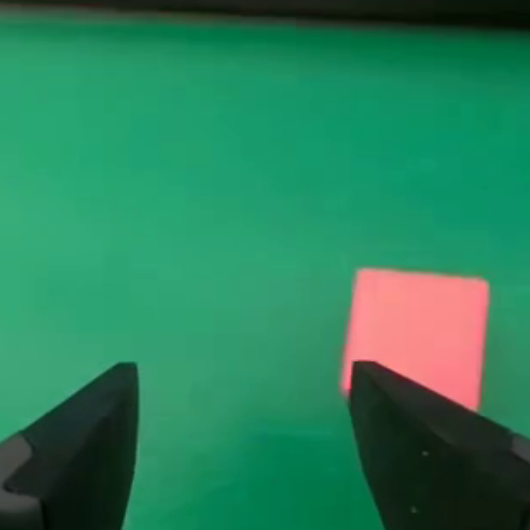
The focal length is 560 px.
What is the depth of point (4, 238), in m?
0.21
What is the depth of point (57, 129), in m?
0.22
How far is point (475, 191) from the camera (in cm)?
16.4
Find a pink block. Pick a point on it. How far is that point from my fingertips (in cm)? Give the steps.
Where the fingertips would meet: at (243, 384), depth ≈ 10.9 cm
Pink block: at (419, 331), depth ≈ 13.1 cm
Forward = object depth - fingertip depth = 13.1 - 10.9 = 2.2 cm
Right of the fingertips ≈ 4.4 cm
Down from the fingertips ≈ -0.9 cm
Straight-line distance = sqrt(forward^2 + right^2 + down^2) = sqrt(2.2^2 + 4.4^2 + (-0.9)^2) = 5.0 cm
